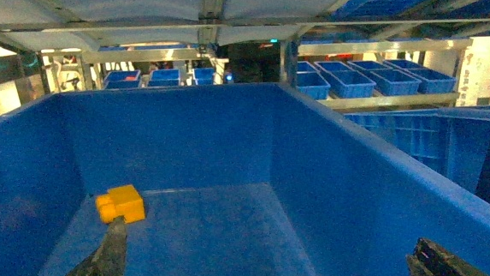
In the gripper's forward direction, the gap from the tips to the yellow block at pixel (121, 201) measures 33.2 centimeters.
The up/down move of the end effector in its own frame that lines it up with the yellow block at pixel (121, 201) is 20.3 centimeters down.
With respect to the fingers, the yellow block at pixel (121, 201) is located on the left.
